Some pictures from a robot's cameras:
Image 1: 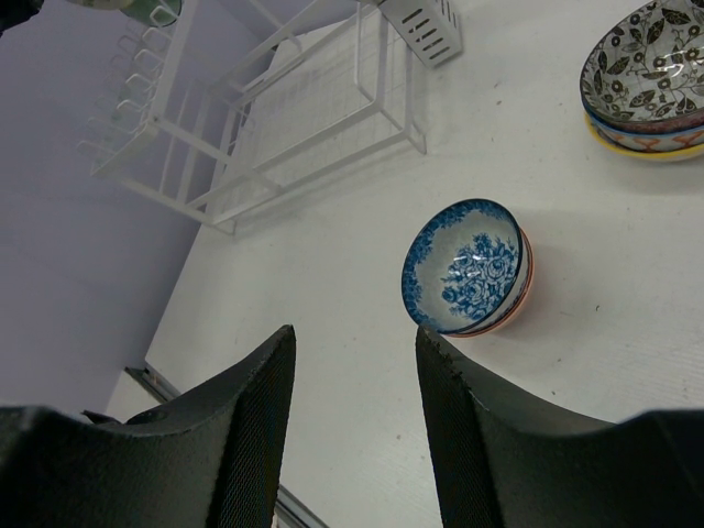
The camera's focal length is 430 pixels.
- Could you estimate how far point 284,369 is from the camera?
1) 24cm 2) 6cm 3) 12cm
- 3
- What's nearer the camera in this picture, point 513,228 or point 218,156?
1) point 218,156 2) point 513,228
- 2
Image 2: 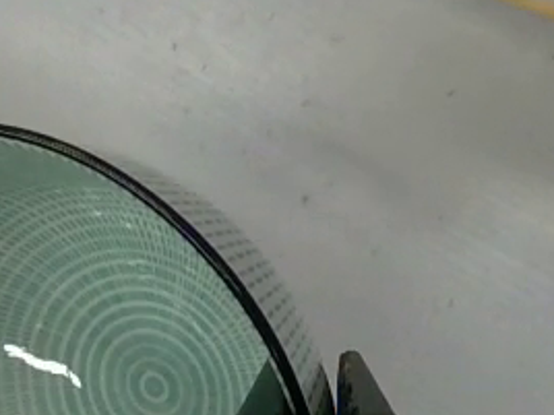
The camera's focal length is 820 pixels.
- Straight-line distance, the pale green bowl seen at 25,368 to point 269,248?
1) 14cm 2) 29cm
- 1
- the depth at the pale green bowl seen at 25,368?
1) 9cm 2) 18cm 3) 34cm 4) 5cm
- 2
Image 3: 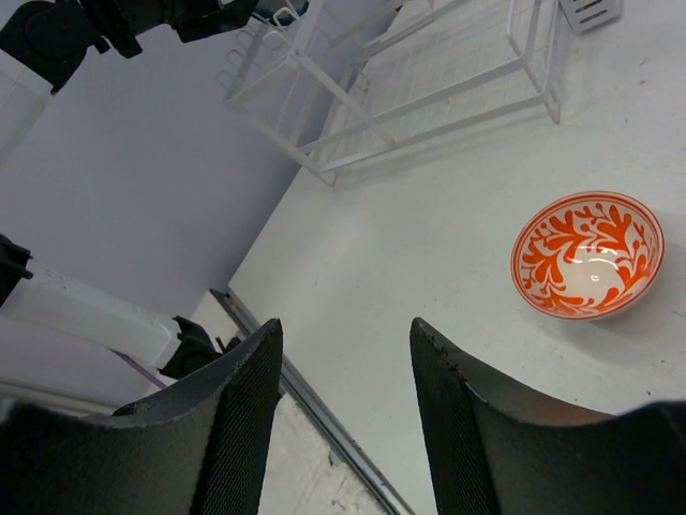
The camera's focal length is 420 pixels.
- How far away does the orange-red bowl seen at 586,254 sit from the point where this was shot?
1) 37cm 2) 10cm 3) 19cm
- 1
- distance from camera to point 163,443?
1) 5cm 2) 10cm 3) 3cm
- 1
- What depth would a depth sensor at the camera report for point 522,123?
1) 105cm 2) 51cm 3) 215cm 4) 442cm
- 2
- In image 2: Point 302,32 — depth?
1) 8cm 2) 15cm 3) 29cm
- 3
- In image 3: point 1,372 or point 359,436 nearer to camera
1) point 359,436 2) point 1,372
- 1
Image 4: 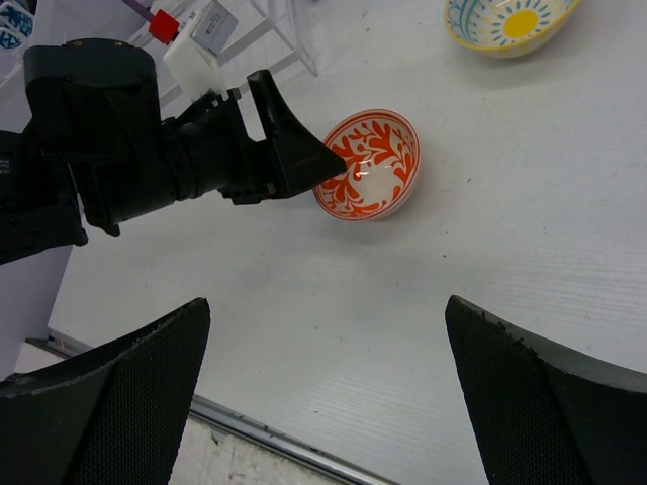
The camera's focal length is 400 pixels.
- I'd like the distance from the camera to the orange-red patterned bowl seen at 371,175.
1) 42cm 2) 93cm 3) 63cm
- 1
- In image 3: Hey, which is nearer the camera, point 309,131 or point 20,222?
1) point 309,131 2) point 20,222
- 2
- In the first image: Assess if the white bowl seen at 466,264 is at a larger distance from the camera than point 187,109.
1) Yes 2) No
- 2
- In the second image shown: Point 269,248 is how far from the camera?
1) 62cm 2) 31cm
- 2
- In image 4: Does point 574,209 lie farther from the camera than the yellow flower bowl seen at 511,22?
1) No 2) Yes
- 1
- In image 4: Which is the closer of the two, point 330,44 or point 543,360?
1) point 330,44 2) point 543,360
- 2
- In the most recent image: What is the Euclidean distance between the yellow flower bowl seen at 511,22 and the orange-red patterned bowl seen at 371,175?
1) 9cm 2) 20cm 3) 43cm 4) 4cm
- 2
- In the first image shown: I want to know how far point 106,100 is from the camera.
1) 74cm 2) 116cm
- 1
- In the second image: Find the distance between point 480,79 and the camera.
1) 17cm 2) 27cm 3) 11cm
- 2
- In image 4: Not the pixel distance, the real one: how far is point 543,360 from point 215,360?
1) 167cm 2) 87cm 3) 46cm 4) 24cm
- 3
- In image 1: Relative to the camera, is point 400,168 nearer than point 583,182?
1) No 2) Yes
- 1
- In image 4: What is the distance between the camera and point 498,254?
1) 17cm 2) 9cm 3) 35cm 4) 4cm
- 3
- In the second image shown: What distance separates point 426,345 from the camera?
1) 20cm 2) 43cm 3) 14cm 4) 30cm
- 4
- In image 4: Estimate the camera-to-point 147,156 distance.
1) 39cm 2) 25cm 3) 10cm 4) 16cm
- 2
